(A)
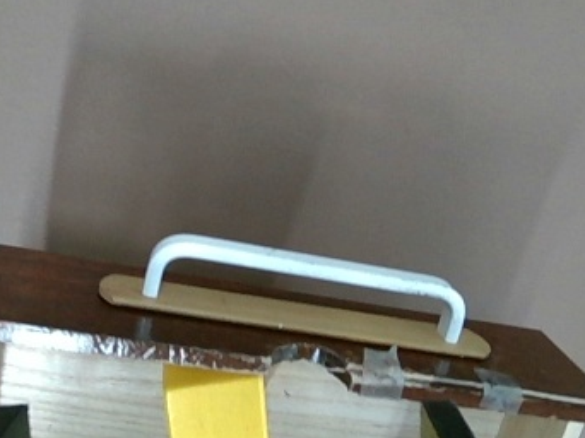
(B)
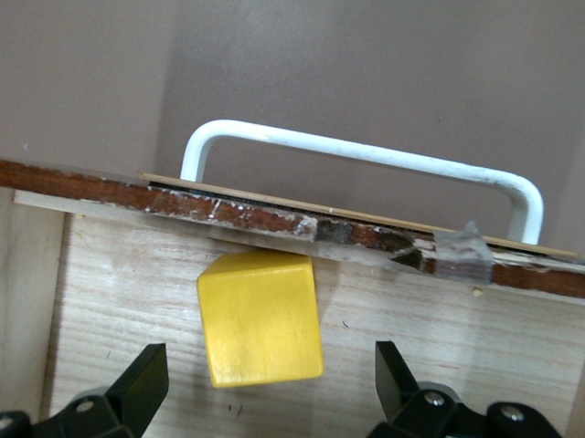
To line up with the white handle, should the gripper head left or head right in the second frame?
Right.
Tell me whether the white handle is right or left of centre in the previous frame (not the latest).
Left.
